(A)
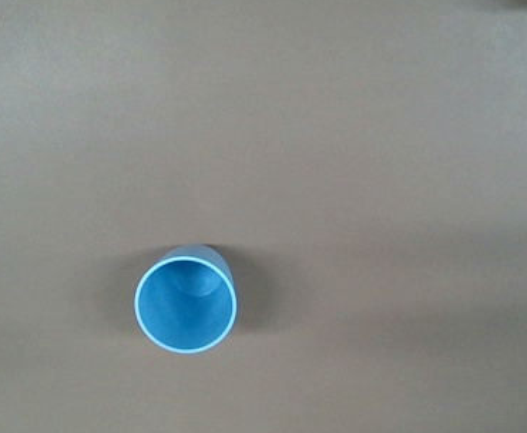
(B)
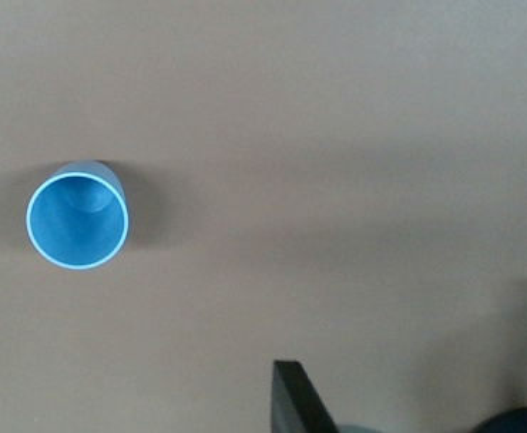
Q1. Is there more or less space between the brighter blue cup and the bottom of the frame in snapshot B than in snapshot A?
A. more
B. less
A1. A

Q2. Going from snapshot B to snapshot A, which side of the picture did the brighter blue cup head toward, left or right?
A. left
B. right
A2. B

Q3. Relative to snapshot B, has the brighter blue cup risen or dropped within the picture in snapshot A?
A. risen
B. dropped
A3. B

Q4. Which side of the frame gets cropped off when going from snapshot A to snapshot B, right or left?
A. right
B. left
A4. B

